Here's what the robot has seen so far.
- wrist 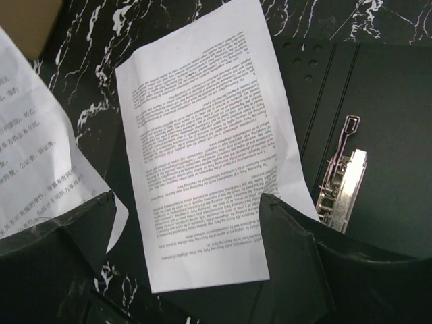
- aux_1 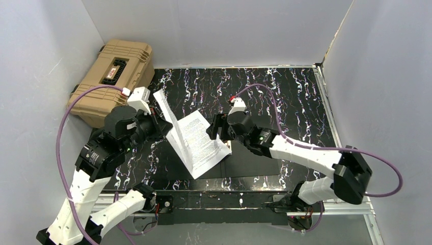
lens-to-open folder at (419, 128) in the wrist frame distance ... 24.5 cm.
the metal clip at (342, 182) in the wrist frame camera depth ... 25.0 cm.
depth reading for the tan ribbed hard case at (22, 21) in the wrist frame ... 41.0 cm.
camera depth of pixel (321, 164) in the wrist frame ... 27.3 cm.
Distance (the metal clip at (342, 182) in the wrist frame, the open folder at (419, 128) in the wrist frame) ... 7.5 cm.
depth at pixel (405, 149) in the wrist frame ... 24.8 cm.
